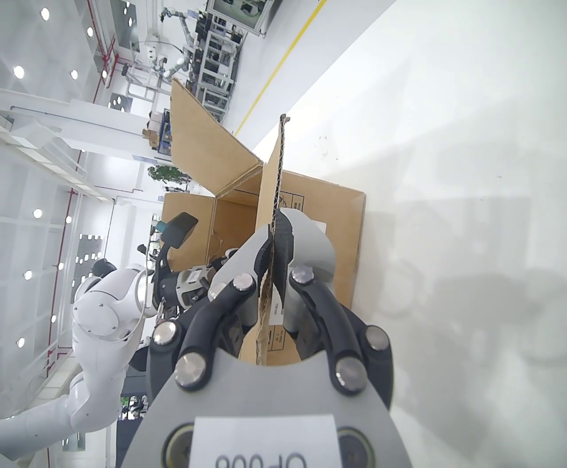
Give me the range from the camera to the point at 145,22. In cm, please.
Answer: About 485.8 cm
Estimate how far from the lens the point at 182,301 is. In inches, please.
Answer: About 12.6 in
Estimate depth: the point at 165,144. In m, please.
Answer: About 6.050 m
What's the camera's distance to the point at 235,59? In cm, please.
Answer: About 443.2 cm
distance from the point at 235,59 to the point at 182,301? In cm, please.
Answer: About 556.0 cm
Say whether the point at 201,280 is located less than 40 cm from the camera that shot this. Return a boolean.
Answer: True
